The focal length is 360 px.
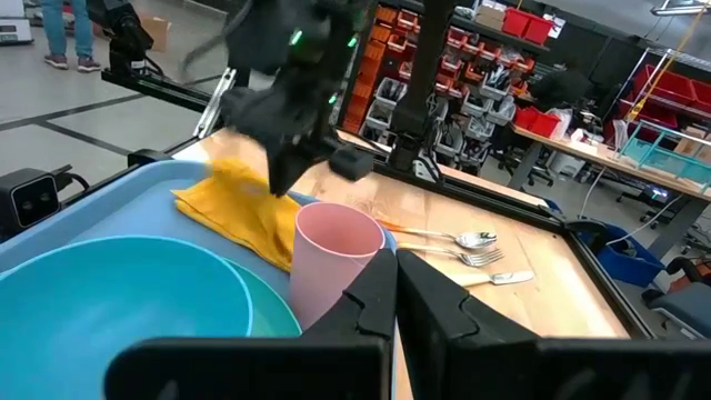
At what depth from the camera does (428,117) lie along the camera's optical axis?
2.137ft

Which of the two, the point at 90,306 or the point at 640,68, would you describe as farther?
the point at 640,68

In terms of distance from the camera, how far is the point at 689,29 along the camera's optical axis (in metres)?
3.545

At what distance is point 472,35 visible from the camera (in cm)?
192.9

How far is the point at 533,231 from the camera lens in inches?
27.35

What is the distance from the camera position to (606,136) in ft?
8.381

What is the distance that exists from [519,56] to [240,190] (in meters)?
1.948

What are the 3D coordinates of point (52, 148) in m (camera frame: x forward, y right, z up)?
(1.767, -1.511, 0.267)

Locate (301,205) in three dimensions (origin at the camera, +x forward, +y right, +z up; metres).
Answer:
(0.516, -0.079, -0.004)

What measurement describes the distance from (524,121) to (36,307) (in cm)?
226.8

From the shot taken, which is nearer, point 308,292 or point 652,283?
point 308,292

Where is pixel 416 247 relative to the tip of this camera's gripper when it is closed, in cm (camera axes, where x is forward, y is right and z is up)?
(41.1, 7.5, -4.7)

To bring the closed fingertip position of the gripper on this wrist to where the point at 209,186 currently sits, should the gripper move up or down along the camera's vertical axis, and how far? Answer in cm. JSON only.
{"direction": "up", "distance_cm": 3.9}

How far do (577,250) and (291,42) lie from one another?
2.069 feet

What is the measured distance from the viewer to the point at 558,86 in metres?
2.107

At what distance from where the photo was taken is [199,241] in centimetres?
40.2

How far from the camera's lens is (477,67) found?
200.6 centimetres

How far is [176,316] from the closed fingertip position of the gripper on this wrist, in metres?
0.232

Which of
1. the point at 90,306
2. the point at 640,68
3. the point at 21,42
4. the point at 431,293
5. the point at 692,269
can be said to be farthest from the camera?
the point at 640,68

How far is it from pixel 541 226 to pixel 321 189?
0.451 m

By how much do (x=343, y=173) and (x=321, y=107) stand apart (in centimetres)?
7.0

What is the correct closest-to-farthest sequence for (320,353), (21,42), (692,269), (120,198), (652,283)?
(320,353)
(120,198)
(692,269)
(652,283)
(21,42)

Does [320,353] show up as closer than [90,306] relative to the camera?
Yes

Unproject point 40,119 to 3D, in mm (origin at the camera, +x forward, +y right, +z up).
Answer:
(1971, -1752, 457)

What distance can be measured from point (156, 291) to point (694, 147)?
2.880 metres

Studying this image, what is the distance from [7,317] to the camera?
218 millimetres

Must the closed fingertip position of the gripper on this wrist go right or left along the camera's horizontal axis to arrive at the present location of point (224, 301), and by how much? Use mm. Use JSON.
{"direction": "left", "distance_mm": 107}
